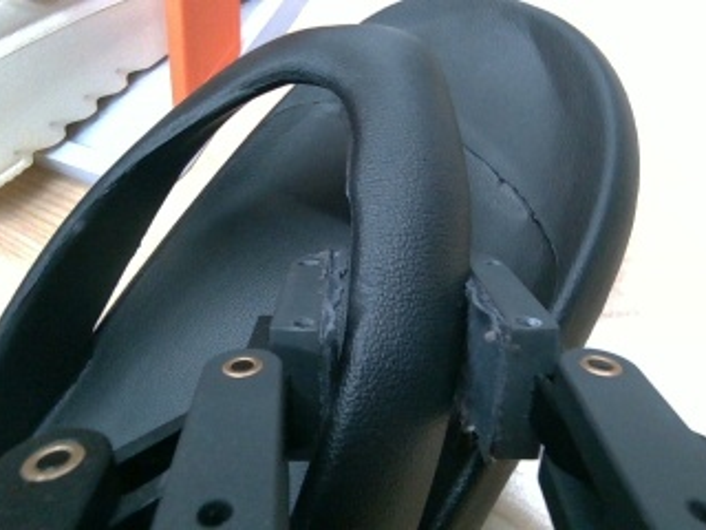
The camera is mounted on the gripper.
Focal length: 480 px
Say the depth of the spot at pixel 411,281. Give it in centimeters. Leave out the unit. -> 7.7
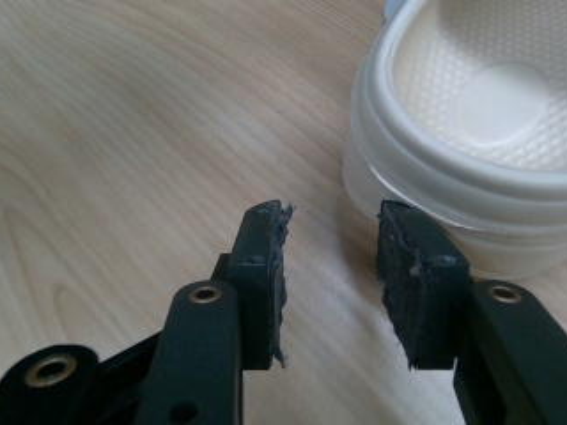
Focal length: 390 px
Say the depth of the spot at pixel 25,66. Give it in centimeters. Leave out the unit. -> 21.9
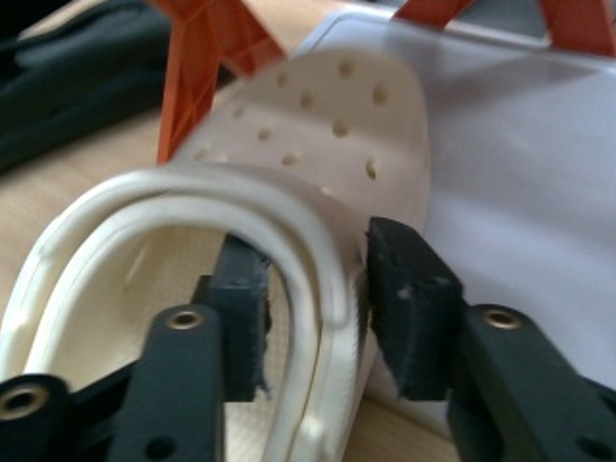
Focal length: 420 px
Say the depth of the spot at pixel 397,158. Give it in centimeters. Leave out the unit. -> 14.3
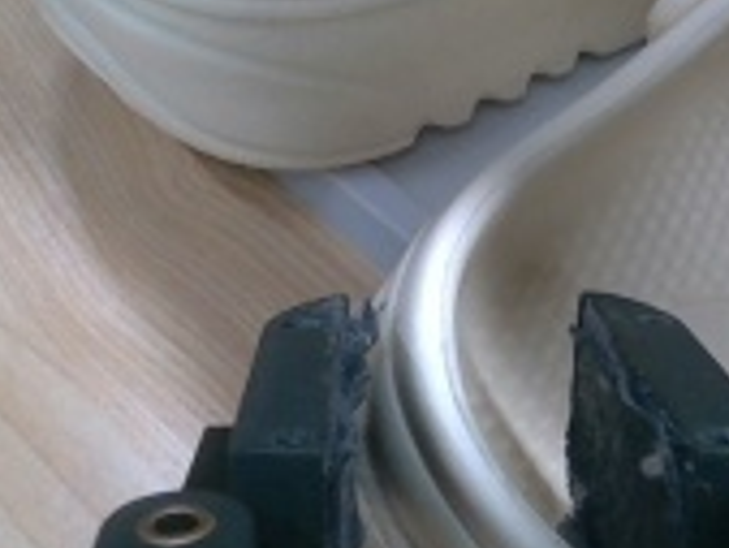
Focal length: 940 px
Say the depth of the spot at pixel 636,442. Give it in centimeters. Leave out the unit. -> 8.3
